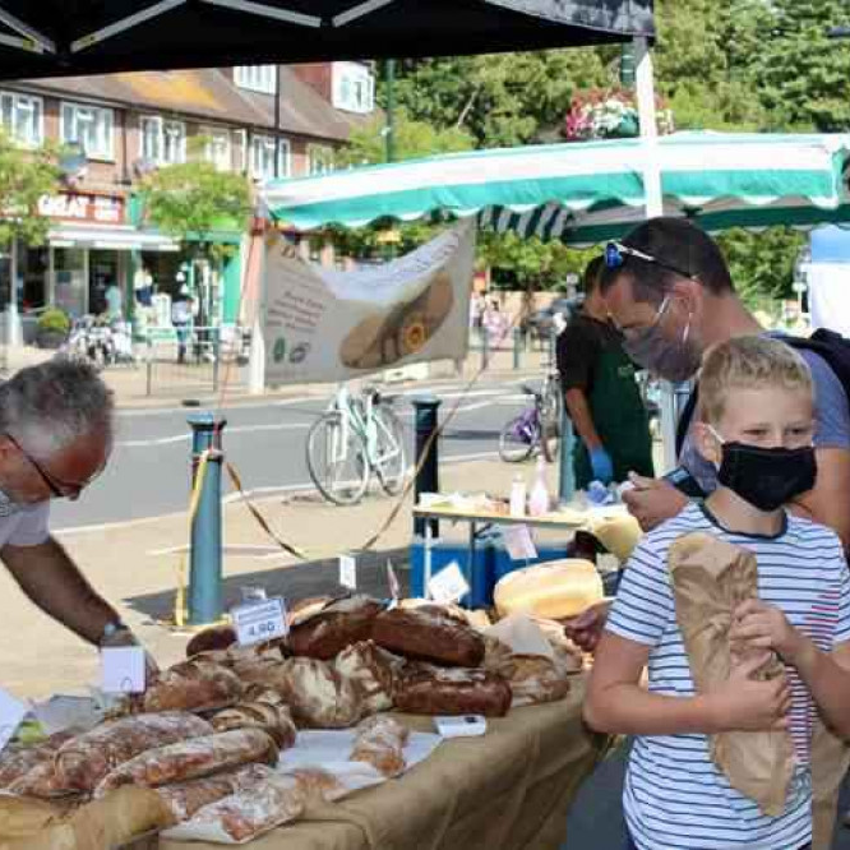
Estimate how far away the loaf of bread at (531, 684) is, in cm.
446.5
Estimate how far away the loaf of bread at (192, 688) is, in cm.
390.9
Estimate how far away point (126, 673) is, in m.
3.891
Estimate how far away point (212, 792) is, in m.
3.225
